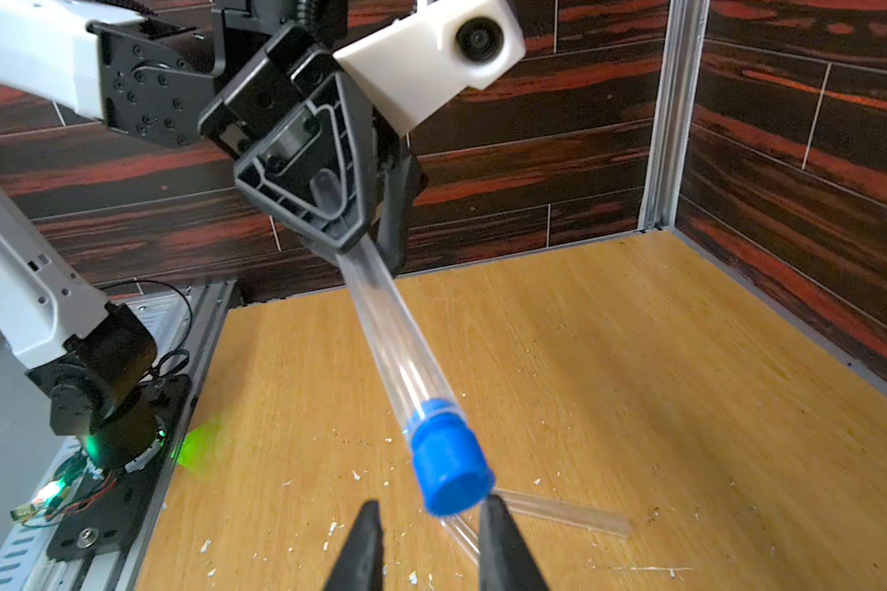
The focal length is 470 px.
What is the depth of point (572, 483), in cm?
41.7
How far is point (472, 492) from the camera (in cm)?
9.9
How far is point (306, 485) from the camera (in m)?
0.447
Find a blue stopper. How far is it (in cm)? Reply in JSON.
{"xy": [456, 478], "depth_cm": 9.8}
